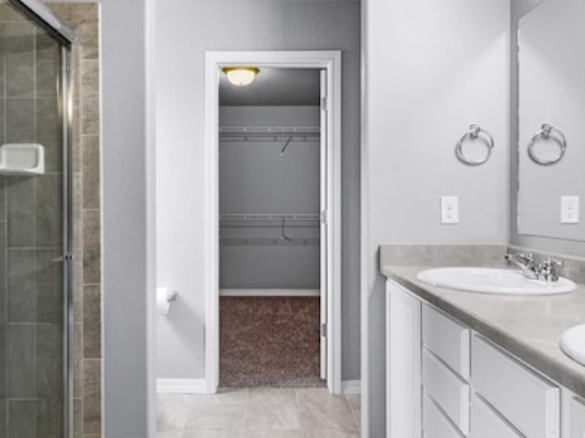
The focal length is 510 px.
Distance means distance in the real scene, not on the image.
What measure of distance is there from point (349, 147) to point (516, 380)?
7.13 ft

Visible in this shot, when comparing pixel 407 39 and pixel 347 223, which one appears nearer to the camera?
pixel 407 39

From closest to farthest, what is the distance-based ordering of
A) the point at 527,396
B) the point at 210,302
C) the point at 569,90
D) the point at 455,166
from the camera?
the point at 527,396 → the point at 569,90 → the point at 455,166 → the point at 210,302

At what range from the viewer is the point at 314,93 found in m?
5.76

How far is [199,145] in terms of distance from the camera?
3104mm

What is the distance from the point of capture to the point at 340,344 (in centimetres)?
317

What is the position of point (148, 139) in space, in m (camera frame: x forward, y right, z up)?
(2.03, -0.58, 0.32)

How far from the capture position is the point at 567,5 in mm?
1906

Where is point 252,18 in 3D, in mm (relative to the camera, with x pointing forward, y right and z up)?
(3092, -249, 1221)

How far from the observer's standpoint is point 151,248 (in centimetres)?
207

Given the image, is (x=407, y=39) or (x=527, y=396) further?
(x=407, y=39)

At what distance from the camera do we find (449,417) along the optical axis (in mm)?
1534

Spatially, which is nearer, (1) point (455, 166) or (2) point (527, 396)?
(2) point (527, 396)

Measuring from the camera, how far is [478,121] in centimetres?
227

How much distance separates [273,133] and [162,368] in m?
3.91

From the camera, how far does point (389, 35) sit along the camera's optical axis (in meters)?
2.23

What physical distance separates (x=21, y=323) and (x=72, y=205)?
0.49m

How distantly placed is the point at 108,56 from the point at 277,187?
4.60 meters

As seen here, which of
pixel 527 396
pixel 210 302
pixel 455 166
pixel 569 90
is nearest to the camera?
pixel 527 396

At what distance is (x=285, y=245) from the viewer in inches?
262

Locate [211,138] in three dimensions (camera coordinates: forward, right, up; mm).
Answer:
(3090, -495, 492)

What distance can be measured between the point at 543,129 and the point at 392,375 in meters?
1.16

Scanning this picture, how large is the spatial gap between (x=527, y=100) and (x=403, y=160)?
55 centimetres
